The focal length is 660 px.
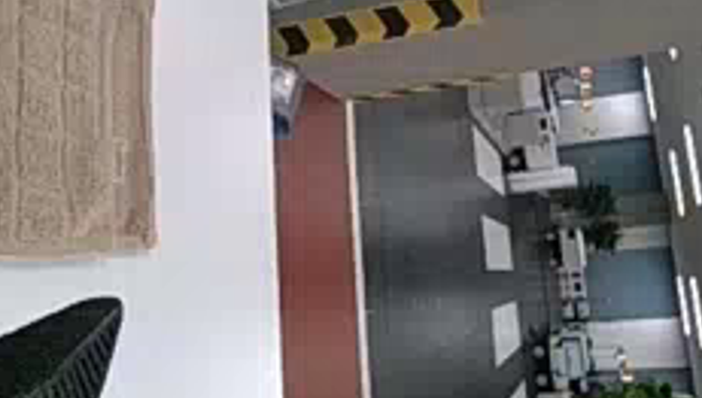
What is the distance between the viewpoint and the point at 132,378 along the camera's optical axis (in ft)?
1.341

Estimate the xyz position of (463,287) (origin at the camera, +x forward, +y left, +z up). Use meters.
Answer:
(5.518, -0.933, -0.719)

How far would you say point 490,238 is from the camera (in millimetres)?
7112

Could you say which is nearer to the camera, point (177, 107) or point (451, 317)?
point (177, 107)

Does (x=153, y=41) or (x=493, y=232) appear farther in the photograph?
(x=493, y=232)

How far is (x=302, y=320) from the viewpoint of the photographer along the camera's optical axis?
2.713m

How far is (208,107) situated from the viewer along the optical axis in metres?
0.511

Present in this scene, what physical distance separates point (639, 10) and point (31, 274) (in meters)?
2.298

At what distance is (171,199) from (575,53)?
8.110ft

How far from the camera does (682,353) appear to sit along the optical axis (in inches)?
488.29

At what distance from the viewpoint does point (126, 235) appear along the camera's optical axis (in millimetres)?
409

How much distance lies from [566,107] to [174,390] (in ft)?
45.090

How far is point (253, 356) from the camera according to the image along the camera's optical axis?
0.548 meters

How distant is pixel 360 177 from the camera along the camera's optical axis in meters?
3.493

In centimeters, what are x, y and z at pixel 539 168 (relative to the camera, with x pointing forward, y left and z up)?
(927.7, -267.8, 43.9)

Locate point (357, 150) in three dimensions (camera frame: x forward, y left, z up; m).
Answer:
(3.514, -0.034, 0.264)

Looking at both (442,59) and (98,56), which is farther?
(442,59)

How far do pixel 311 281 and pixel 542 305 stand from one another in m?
9.014

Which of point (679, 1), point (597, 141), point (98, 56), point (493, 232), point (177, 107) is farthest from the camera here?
point (597, 141)

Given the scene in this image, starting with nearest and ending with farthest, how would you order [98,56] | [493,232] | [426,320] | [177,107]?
1. [98,56]
2. [177,107]
3. [426,320]
4. [493,232]

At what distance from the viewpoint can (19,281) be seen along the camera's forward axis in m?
0.340

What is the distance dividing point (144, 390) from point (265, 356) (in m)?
0.156

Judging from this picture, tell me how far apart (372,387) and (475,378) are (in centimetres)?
243.0
